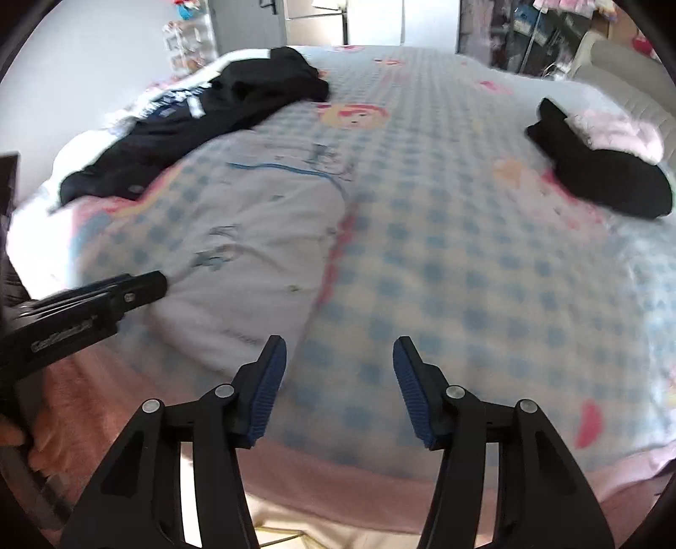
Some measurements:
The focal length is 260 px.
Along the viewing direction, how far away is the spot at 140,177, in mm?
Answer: 229
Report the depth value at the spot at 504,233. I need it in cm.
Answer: 18.8
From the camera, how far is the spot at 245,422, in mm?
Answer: 65
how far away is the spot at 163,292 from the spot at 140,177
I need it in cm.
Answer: 19.7
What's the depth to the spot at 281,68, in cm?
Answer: 37.5
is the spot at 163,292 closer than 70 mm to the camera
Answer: no
